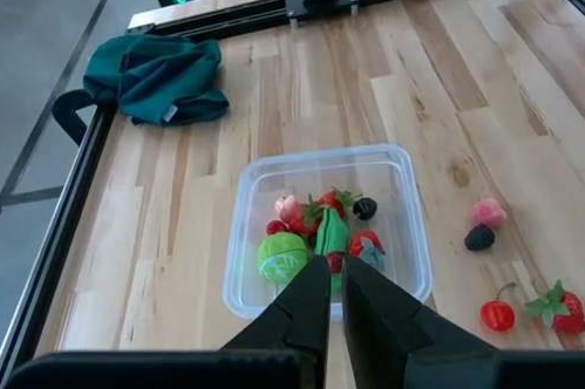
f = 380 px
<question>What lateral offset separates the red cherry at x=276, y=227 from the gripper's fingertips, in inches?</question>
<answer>Left: 1.7 in</answer>
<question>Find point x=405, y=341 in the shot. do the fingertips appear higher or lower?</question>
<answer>Higher</answer>
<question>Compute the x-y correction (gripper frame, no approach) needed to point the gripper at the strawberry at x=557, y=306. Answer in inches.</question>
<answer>Right: 7.5 in; down: 4.8 in</answer>
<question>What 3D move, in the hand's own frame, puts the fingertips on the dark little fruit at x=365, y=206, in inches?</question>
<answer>Right: 1.9 in; down: 3.0 in; forward: 10.7 in</answer>
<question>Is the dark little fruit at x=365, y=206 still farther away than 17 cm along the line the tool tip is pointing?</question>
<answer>Yes</answer>
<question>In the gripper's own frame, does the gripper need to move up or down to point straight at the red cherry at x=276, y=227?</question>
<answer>Down</answer>
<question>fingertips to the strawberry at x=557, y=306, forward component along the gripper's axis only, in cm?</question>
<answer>16.2 cm</answer>
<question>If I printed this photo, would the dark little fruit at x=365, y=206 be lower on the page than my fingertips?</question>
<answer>No</answer>
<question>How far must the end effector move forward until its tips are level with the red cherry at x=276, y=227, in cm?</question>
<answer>26.6 cm</answer>
